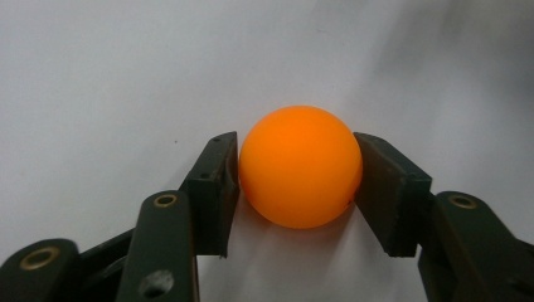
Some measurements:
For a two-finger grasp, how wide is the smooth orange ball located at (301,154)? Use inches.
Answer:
1.4 in
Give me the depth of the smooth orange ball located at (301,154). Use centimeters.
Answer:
7.5 cm
